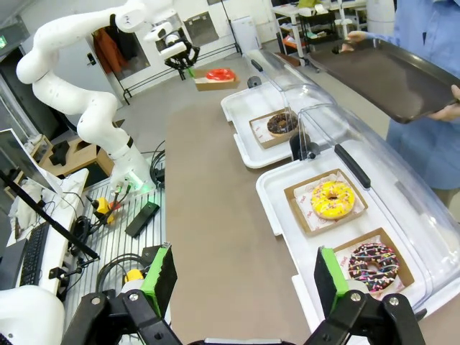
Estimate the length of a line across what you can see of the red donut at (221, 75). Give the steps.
Physical size: about 9.4 cm
Opposite edges: (206, 75), (235, 75)
Apparent size = 235 - 206 = 29 px
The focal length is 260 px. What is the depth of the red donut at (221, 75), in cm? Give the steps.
Depth = focal length * physical size / apparent size = 260 * 9.4 / 29 = 84.3 cm
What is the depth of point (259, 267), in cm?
50.3
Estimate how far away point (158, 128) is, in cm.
296.1
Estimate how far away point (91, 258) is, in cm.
79.5
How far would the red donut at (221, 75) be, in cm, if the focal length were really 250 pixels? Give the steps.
Depth = focal length * physical size / apparent size = 250 * 9.4 / 29 = 81.0 cm
